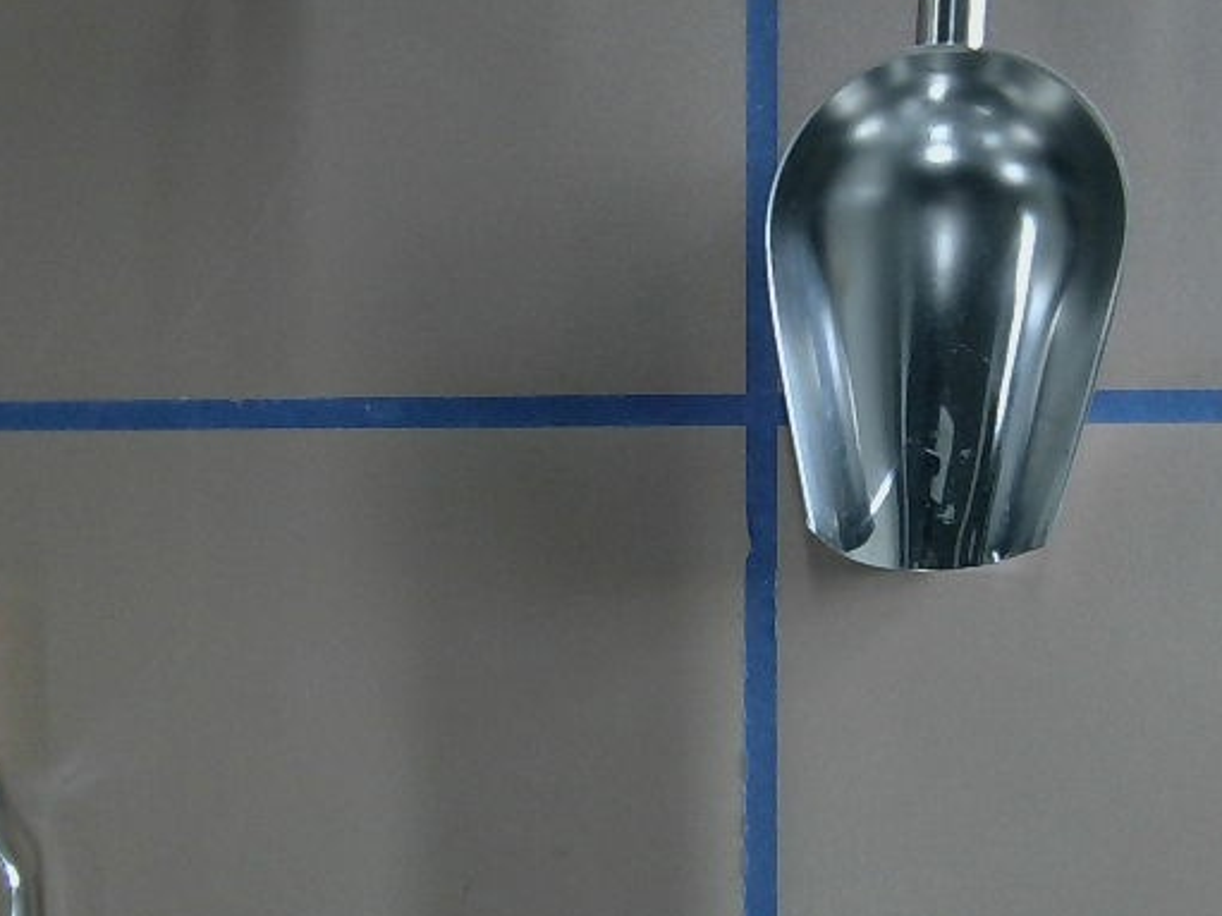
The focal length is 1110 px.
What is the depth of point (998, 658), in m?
0.338
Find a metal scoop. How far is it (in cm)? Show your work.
Pixel: (950, 209)
Edges: (768, 222), (1122, 222)
Size in pixels = 1122 − 768 = 354 px
Physical size ≈ 9.5 cm
Distance from the camera = focal length × physical size / size in pixels = 1110 × 9.5 / 354 = 29.8 cm
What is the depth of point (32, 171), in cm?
37.0
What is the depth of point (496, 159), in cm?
35.6
